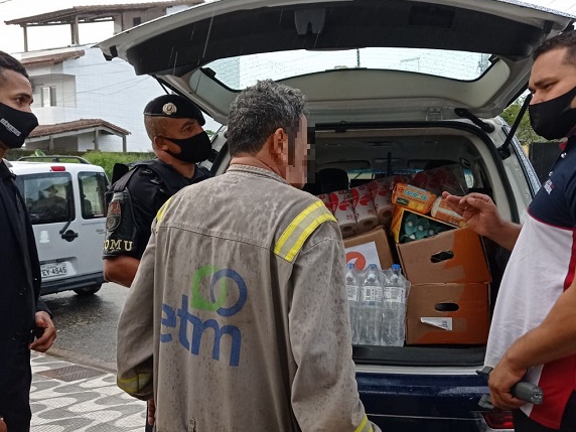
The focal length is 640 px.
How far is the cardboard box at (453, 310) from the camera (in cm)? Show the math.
Edges: (406, 313), (490, 313)
Real size: about 38.1 cm
Size in the image = 490 - 406 = 84 px
Depth = focal length * real size / size in the image = 640 * 38.1 / 84 = 290.3 cm
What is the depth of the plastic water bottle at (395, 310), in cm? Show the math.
Edges: (397, 264), (393, 346)
Real size: about 37.3 cm
Size in the image = sqrt((397 - 393)^2 + (346 - 264)^2) = 82 px
Depth = focal length * real size / size in the image = 640 * 37.3 / 82 = 291.1 cm
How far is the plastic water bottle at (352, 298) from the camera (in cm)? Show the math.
Edges: (352, 262), (356, 344)
Real size: about 38.1 cm
Size in the image = sqrt((356 - 352)^2 + (344 - 262)^2) = 82 px
Depth = focal length * real size / size in the image = 640 * 38.1 / 82 = 297.4 cm
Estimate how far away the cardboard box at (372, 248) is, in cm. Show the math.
Edges: (344, 250), (391, 250)
Real size: about 23.3 cm
Size in the image = 391 - 344 = 47 px
Depth = focal length * real size / size in the image = 640 * 23.3 / 47 = 317.3 cm
